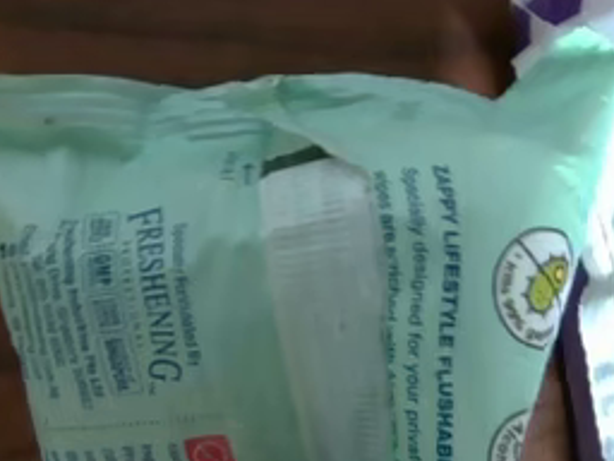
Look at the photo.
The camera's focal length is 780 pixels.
Question: How far into the scene is point (320, 272), counting from the camera? Report lengths in cm. Answer in a sentence.
Answer: The camera is 8.4 centimetres from point (320, 272).

Question: How far into the scene is point (219, 58), counting from the camera? Report lengths in cm. Answer in a sentence.
Answer: The camera is 11.4 centimetres from point (219, 58).

Question: How far into the scene is point (526, 114), counting from the camera? Report lengths in cm. Answer in a sentence.
Answer: The camera is 8.9 centimetres from point (526, 114).

Question: How far into the scene is point (17, 426), counting from the camera? Report lengths in cm. Answer in a sentence.
Answer: The camera is 10.5 centimetres from point (17, 426).

